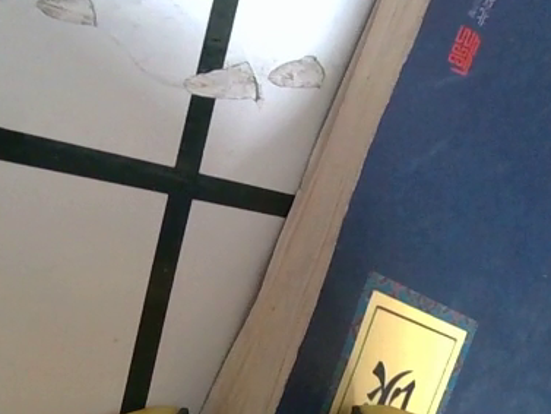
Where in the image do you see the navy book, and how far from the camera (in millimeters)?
(496, 234), 111 millimeters

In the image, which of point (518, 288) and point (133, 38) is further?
point (518, 288)

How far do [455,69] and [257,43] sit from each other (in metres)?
0.032

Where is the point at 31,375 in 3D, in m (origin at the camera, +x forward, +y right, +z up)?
(0.076, -0.033, -0.023)

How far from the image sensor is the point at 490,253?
11.1cm

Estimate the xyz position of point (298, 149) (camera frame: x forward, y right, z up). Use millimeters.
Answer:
(93, 4, 9)

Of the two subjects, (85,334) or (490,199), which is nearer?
(85,334)

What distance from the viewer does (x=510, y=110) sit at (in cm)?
10.5

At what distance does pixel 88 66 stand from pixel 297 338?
0.049 m

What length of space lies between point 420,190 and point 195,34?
4.4 centimetres

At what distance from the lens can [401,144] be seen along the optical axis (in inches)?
3.60

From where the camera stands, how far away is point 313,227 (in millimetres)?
91

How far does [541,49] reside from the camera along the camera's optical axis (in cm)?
10.6

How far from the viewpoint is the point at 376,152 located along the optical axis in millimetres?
90

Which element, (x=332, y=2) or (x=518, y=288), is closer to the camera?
(x=332, y=2)

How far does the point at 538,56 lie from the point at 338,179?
4.7 cm

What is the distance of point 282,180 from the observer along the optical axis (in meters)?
0.093

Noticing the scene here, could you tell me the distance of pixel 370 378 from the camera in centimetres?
9.7
